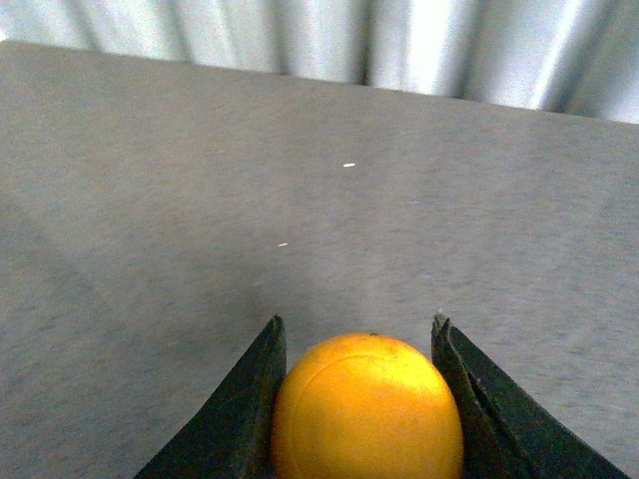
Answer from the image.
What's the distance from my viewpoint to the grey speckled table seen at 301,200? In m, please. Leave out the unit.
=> 0.399
